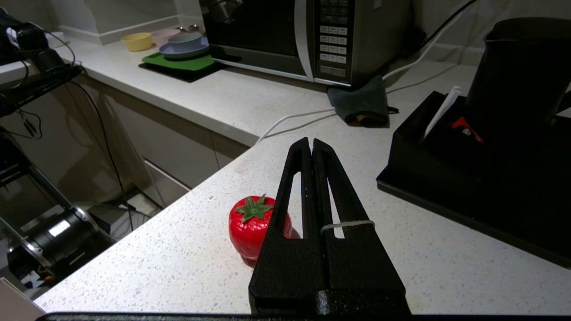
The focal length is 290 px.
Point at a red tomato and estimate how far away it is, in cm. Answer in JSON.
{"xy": [250, 213], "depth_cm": 33.6}
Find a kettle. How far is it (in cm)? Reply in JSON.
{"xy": [514, 99], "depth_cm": 44.1}
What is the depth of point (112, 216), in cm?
124.0
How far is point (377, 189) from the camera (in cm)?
44.1
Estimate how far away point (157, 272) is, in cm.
35.2
